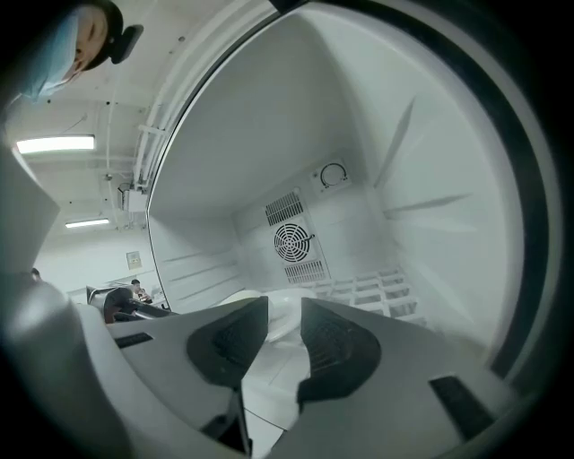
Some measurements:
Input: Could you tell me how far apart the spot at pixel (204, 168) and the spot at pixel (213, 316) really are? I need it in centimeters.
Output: Roughly 18.6 centimeters in a straight line.
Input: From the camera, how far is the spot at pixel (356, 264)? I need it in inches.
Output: Maybe 8.6 inches.
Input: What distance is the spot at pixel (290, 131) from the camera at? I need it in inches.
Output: 5.9 inches.
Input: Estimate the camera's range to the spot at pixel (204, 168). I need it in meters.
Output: About 0.166 meters from the camera.
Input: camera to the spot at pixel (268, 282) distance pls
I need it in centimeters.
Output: I'd say 32.4 centimeters.
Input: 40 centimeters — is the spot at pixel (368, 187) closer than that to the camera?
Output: Yes.
